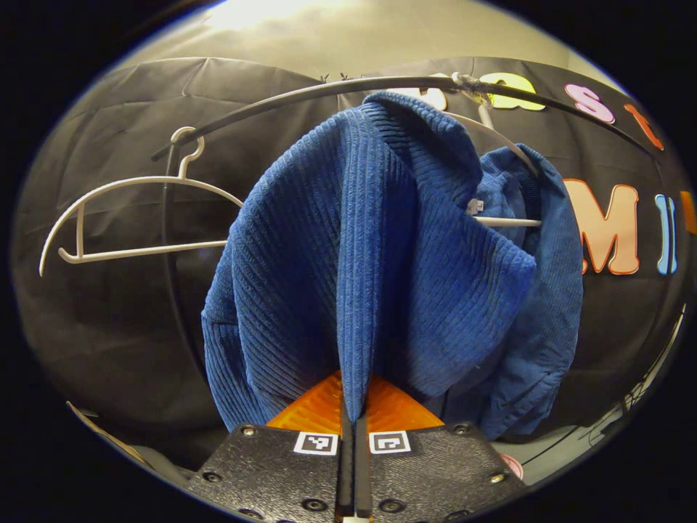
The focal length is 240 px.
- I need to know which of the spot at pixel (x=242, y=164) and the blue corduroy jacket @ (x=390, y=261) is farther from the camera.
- The spot at pixel (x=242, y=164).
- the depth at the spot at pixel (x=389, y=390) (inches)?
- 3.9 in.
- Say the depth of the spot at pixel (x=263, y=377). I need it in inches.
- 3.9 in.
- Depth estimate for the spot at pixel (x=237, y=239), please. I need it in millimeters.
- 85 mm.
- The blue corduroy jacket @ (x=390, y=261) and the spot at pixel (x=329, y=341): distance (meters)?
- 0.057 m.
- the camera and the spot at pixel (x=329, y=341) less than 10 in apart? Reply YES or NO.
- YES.
